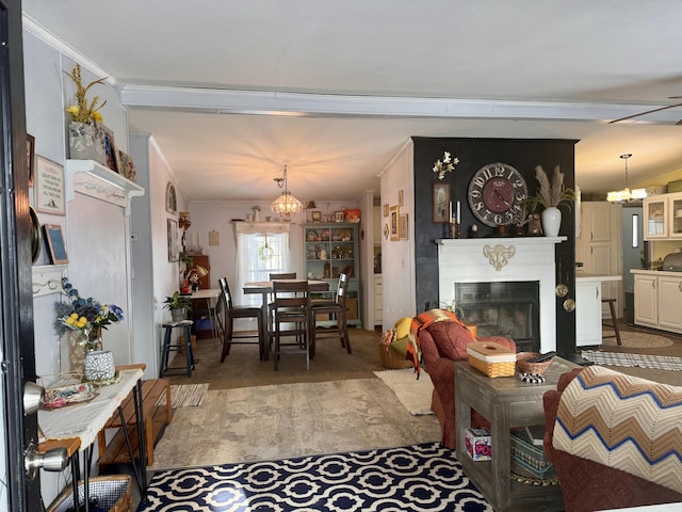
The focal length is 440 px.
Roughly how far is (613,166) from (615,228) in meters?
1.75

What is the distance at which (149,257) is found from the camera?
4.21 m

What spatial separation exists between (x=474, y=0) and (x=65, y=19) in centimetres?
207

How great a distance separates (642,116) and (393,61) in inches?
107

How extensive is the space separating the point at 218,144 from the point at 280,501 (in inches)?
138

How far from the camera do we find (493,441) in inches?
81.4

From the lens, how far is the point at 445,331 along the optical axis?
2.78m

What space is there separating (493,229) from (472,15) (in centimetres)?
291

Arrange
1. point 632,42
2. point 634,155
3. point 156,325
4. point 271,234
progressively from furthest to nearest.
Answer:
point 271,234, point 634,155, point 156,325, point 632,42

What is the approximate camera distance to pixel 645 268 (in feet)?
23.9

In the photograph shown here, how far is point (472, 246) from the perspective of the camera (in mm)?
4758

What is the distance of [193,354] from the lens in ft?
18.3

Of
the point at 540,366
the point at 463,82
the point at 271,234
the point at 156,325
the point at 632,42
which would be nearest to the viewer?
the point at 540,366

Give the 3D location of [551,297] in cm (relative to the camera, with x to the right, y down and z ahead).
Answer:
(237, 46, 493)

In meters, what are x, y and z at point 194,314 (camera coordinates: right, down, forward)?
(-2.11, 0.84, 6.31)

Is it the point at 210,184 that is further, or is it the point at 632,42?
the point at 210,184

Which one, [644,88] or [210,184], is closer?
[644,88]

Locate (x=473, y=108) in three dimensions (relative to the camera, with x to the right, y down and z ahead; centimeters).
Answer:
(115, -128, 379)

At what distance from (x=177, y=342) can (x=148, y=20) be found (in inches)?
166

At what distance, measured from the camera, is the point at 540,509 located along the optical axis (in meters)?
2.06

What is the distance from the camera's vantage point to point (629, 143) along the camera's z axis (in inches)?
206

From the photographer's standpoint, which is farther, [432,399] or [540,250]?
[540,250]

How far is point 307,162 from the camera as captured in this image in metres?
5.37
